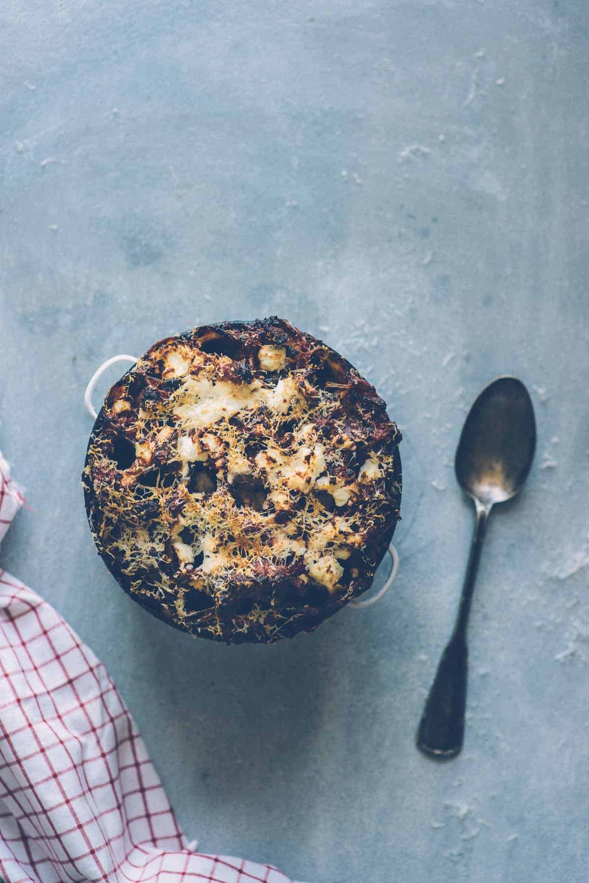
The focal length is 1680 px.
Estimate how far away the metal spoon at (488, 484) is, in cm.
93.3
